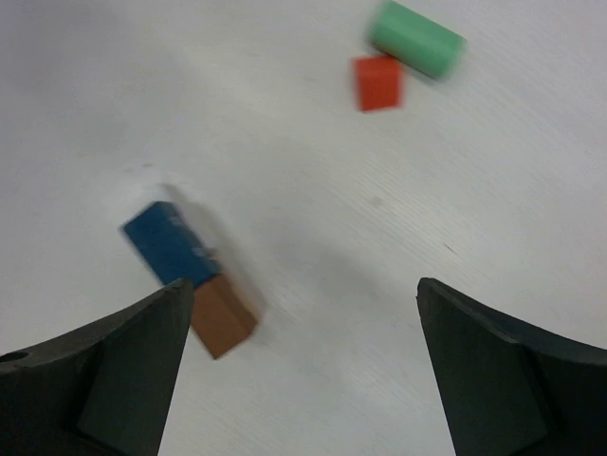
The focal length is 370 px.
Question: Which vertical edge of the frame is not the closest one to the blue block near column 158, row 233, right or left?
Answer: right

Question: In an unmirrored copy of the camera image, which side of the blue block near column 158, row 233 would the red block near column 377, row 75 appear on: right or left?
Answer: right

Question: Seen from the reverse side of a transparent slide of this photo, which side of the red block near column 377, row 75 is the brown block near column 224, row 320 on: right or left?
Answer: right

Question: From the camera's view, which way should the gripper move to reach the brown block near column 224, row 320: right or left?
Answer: left

